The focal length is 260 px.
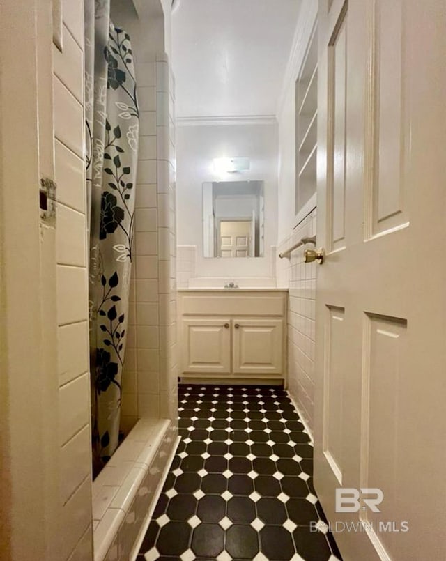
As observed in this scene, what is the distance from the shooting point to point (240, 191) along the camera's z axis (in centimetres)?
243

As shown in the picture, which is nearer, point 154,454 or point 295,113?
point 154,454

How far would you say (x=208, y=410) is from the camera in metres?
1.64

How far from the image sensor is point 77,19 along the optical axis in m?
0.52

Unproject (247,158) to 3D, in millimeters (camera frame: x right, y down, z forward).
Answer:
(223, -1130, 2404)

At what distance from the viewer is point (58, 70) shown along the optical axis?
1.53ft

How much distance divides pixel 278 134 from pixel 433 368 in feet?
8.14

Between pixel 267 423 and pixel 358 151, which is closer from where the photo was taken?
pixel 358 151

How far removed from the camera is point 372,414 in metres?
0.59

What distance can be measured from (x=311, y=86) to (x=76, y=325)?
6.04ft

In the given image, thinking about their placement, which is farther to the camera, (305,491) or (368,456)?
(305,491)

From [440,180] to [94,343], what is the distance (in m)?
1.16

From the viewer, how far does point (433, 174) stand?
0.40 metres

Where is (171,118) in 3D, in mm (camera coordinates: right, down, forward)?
(-252, -783, 1257)

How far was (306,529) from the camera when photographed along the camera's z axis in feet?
2.81

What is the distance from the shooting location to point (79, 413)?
1.65 ft

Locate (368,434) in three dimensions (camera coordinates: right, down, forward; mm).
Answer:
(338, 359, 604)

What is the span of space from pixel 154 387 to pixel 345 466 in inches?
32.0

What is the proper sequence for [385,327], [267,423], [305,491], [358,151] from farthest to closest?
[267,423] > [305,491] > [358,151] > [385,327]

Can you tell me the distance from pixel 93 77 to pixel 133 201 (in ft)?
1.35

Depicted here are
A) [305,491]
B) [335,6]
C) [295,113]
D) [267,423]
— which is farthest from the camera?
[295,113]

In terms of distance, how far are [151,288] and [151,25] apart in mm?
1192

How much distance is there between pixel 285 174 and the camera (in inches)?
83.0
